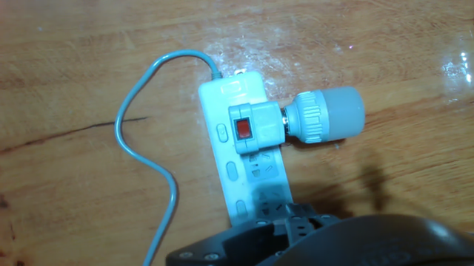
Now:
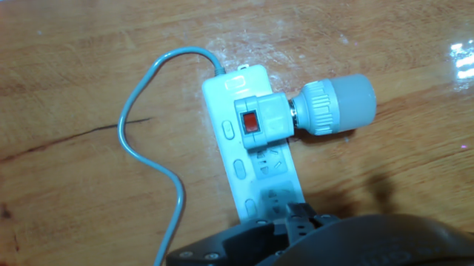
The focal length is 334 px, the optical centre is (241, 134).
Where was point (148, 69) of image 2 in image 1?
[147, 70]
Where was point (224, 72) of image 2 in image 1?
[221, 76]
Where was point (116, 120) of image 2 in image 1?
[113, 117]
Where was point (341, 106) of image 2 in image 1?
[331, 117]
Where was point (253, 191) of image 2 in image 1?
[244, 192]
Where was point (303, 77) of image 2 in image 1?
[297, 84]
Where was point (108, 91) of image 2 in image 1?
[107, 89]
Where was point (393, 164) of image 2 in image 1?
[381, 171]
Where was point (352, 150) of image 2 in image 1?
[341, 157]
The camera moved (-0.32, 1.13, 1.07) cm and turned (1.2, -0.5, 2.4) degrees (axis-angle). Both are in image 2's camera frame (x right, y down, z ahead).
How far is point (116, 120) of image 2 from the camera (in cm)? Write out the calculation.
Match in image 1: (113, 117)
Lens distortion: small
Corrected for the turn = (113, 117) rotated by (-1.2, 0.5, -2.4) degrees = (116, 129)
Disparity in y = 129 - 120 = 9 px, too small to triangulate
Estimated depth ≈ 38.1 cm
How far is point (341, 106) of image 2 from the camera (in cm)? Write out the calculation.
Match in image 1: (331, 117)
Lens distortion: small
Corrected for the turn = (331, 117) rotated by (-1.2, 0.5, -2.4) degrees = (333, 120)
Disparity in y = 120 - 106 = 14 px
Pixels from centre = 120 - 134 = -14 px
Depth = (focal length · move down - pixels from centre · move ahead) / disparity = (334 · 1.13 - (-14) · 1.07) / 14 = (377.42 - (-14.98)) / 14 = 392.4 / 14 = 28.0 cm
